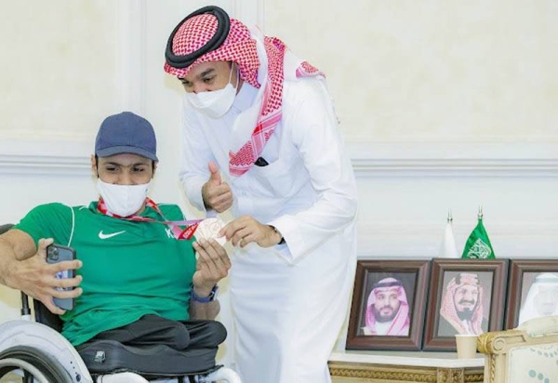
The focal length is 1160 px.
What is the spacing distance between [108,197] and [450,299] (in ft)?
4.24

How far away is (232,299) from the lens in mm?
3598

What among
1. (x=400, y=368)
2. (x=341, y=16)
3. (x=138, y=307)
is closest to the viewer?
(x=138, y=307)

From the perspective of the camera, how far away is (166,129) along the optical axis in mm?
4215

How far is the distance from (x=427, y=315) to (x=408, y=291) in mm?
110

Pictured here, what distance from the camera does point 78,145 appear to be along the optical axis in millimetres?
4051

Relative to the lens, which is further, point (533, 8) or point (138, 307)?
point (533, 8)

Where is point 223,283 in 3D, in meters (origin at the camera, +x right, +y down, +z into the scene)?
(-0.20, 0.34, 4.20)

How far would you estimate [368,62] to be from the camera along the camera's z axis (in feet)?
13.8

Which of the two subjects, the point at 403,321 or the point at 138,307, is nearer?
the point at 138,307

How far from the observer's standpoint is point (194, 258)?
10.7 ft

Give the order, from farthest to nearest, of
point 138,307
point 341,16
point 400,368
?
1. point 341,16
2. point 400,368
3. point 138,307

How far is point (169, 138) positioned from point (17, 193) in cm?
59

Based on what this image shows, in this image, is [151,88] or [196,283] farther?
[151,88]

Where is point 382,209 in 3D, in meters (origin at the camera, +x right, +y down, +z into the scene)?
(0.38, 0.07, 4.21)

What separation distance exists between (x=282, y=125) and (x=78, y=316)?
0.78 meters

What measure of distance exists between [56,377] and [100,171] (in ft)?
2.16

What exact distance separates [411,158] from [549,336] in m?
1.06

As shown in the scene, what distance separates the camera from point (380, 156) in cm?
416

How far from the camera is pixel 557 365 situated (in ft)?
10.7

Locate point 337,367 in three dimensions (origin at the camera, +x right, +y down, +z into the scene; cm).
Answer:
(18, 55, 363)

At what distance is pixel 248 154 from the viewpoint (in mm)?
3273

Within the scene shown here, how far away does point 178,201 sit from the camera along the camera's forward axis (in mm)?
4223
